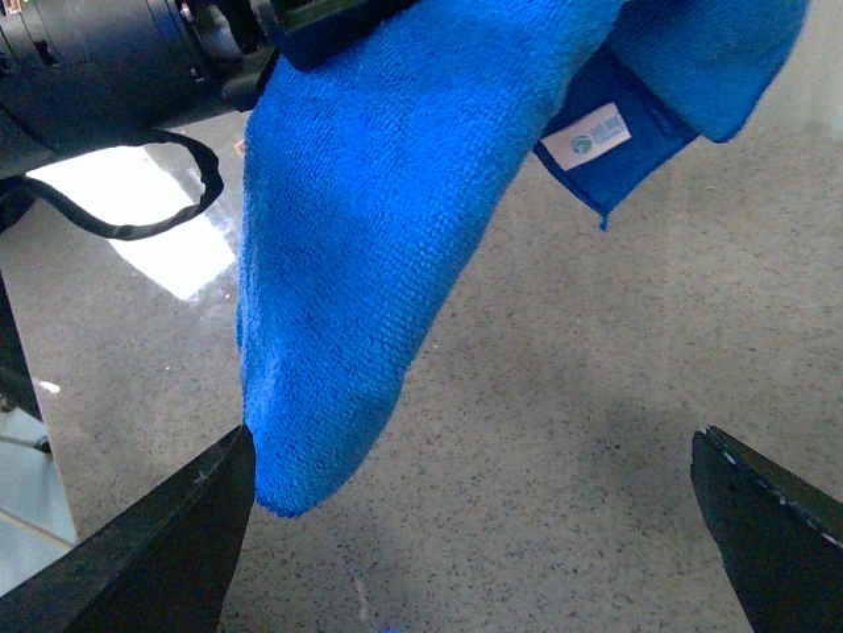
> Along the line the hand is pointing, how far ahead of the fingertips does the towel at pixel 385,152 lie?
0.068 meters.
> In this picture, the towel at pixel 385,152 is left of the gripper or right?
Left.
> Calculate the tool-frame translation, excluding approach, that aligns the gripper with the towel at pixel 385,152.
Left 0.018 meters, up 0.039 meters.
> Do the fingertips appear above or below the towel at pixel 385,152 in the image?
Below.
